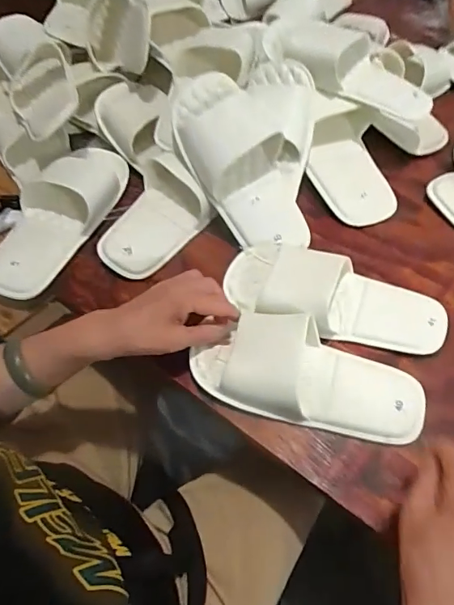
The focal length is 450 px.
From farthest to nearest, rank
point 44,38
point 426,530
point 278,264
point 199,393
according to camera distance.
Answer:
point 44,38 > point 278,264 > point 199,393 > point 426,530

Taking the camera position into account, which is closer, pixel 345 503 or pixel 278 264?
pixel 345 503

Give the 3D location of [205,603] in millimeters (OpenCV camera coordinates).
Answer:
(-21, 307, 452)

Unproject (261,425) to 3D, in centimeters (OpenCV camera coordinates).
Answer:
(3.3, 11.8, 43.1)

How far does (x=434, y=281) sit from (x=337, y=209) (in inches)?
5.87

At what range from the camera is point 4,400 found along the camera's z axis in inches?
17.79

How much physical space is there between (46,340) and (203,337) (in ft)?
0.485

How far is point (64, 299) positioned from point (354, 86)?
450 millimetres

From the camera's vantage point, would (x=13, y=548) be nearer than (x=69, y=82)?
Yes

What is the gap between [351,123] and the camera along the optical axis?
0.604 m

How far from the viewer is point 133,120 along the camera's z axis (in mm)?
607

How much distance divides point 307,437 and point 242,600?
0.200 m

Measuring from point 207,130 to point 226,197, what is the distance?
0.076 m

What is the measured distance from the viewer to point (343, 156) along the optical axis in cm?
61.8

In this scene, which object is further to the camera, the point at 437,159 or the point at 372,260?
the point at 437,159

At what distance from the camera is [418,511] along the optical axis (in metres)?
0.305

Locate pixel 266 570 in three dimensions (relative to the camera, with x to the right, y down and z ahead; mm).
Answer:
(44, 295, 488)

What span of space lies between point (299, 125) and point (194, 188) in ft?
0.482

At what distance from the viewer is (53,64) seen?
0.705 meters

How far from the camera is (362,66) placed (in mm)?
606

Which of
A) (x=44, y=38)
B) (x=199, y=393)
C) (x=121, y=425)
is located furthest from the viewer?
(x=44, y=38)

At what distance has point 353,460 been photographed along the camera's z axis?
16.26 inches

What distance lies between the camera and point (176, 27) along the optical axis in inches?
26.36
